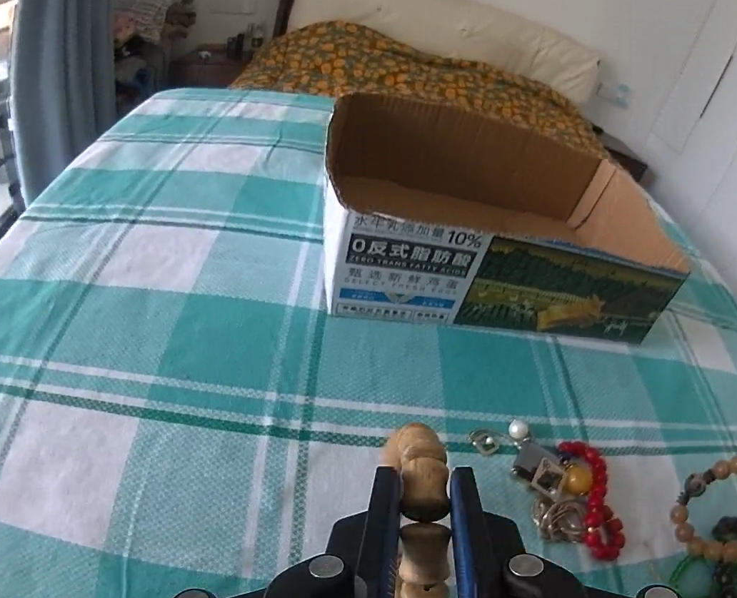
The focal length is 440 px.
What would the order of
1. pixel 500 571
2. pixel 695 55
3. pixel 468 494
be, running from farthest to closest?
pixel 695 55 > pixel 468 494 > pixel 500 571

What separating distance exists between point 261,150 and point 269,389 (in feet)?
1.04

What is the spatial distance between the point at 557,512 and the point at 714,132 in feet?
8.90

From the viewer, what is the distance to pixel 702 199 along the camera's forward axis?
1938 millimetres

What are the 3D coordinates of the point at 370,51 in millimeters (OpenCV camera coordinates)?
(-24, -1157, 1817)

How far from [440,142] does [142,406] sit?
0.34m

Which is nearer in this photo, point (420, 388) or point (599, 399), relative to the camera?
point (420, 388)

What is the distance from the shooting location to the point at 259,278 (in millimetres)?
305

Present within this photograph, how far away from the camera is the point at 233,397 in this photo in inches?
9.03

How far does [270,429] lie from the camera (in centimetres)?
22.0

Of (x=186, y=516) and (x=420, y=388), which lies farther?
(x=420, y=388)

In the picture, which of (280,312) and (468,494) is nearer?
(468,494)

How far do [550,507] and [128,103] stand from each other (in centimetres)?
223.3

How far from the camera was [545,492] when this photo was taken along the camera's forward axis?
0.21 meters

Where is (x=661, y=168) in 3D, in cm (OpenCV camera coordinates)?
(181.6, -91.9, 228.9)

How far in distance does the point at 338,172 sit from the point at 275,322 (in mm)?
208

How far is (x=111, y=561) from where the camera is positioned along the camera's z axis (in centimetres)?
14.8

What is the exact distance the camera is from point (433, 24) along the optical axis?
1.91 meters

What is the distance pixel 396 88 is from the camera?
5.846 feet

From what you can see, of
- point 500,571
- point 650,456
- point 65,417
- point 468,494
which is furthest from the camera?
point 650,456

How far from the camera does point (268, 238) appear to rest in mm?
342

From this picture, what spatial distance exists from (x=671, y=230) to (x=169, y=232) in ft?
2.30

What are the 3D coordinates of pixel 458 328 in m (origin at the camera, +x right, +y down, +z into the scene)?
(0.063, 0.020, 0.304)
